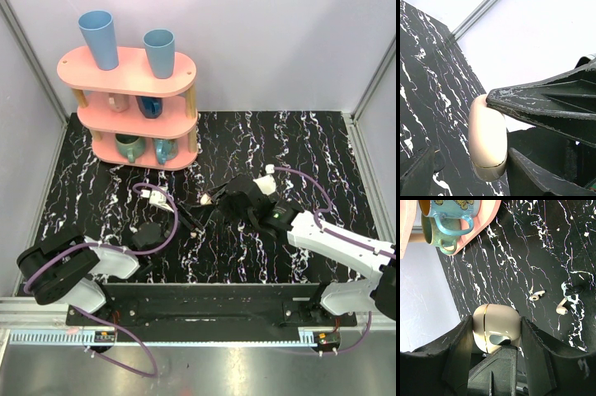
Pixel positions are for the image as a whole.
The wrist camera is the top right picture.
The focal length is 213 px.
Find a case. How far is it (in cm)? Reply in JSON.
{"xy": [487, 137], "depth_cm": 11.6}
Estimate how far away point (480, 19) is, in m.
0.803
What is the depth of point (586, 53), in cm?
63.4
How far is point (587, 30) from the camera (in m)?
0.629
